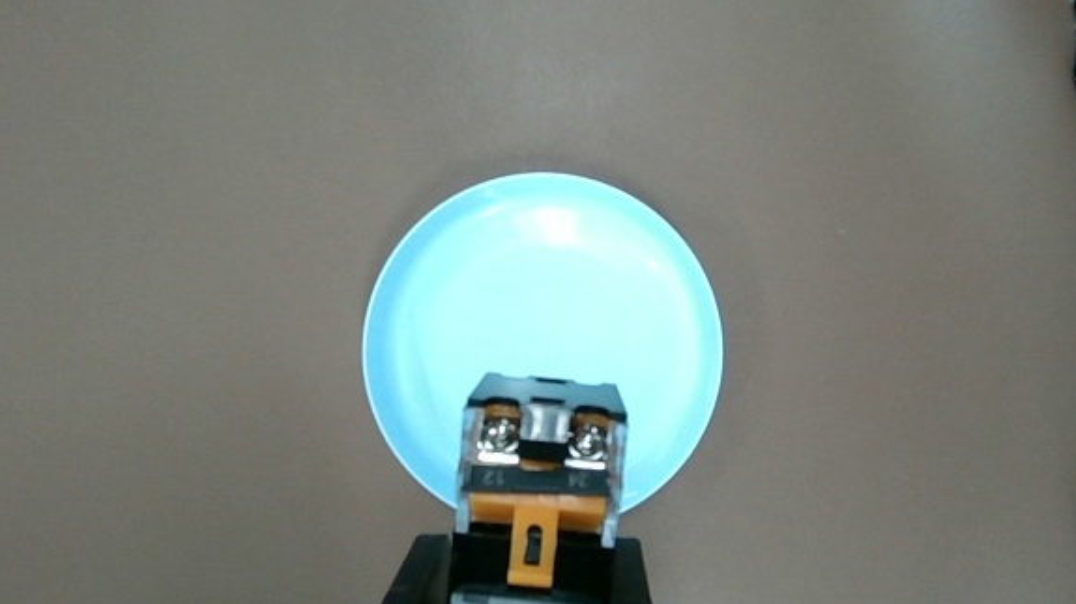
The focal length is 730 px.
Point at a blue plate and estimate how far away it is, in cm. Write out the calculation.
Location: (541, 273)
Opposite edges: (363, 333), (721, 345)
Size in the image = sqrt((721 - 363)^2 + (345 - 333)^2) = 358 px
Actual size: about 18.4 cm
Distance = focal length * actual size / size in the image = 730 * 18.4 / 358 = 37.5 cm
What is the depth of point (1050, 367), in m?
0.405
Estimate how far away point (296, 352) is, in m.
0.386
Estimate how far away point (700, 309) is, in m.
0.382
